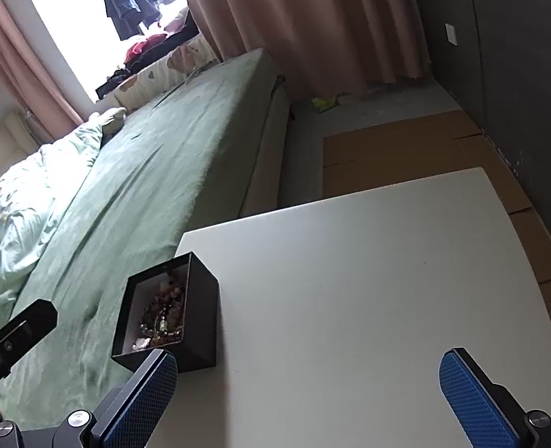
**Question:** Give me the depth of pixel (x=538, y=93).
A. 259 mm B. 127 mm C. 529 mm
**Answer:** C

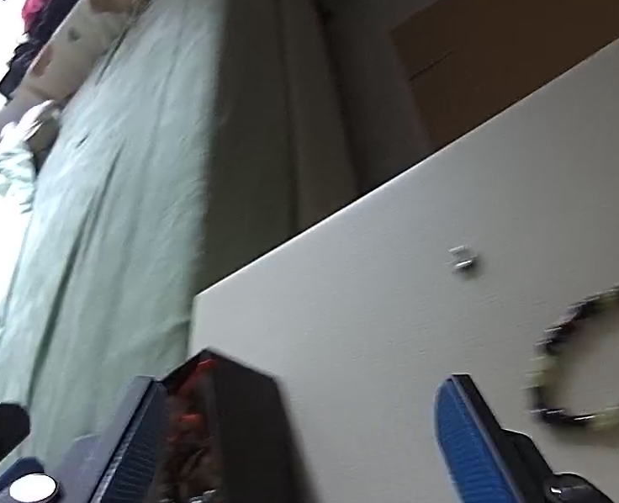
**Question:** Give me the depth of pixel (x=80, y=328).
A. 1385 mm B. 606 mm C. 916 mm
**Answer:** B

